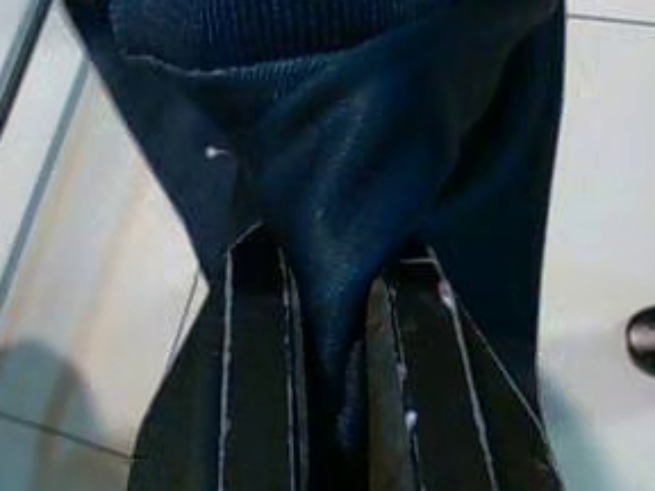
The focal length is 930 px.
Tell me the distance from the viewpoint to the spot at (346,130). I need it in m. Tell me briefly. That's 0.088 m.
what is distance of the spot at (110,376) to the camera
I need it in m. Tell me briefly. The depth is 0.926 m.
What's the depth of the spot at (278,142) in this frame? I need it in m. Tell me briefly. About 0.091 m from the camera.
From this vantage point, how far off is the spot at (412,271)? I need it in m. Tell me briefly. The depth is 0.087 m.
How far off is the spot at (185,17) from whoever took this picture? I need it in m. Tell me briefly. Roughly 0.090 m from the viewpoint.
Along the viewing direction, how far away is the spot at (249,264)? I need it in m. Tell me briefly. Close to 0.089 m.
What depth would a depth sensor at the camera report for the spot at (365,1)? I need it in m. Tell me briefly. It's 0.091 m away.
